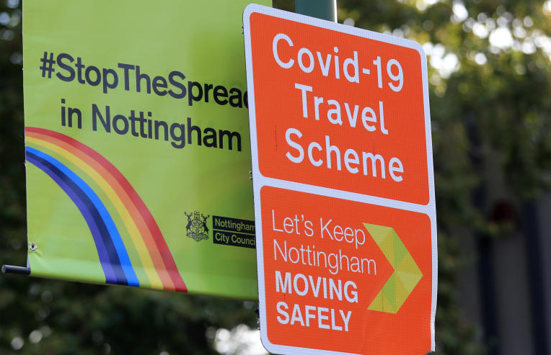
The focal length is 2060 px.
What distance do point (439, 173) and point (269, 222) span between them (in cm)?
2090

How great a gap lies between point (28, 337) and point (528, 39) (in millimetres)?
7724

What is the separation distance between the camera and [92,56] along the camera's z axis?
8.57 meters

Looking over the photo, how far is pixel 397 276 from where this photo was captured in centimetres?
853

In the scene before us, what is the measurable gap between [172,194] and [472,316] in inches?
1082

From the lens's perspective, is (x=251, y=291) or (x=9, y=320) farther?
(x=9, y=320)

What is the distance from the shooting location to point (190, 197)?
855 cm

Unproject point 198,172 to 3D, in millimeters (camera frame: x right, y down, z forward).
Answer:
(-322, -21, 8651)

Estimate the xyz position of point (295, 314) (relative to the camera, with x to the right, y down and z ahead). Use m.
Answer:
(0.08, 0.52, 7.88)

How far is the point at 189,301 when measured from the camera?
23981 millimetres

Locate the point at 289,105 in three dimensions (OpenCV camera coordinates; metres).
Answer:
(0.06, -0.30, 8.47)

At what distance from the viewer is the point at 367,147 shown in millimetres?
8726

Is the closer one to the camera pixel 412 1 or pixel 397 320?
pixel 397 320

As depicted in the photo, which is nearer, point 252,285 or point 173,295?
point 252,285

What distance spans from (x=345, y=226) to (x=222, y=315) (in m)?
15.4

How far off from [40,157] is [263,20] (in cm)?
117

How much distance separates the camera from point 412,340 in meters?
8.45

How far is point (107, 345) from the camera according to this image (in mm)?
26842

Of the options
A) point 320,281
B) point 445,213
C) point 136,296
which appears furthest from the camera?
point 445,213

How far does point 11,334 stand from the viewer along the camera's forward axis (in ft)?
82.2

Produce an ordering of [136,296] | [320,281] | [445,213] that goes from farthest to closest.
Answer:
[445,213] > [136,296] > [320,281]

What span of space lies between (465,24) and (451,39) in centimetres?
42

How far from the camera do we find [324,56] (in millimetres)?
8815
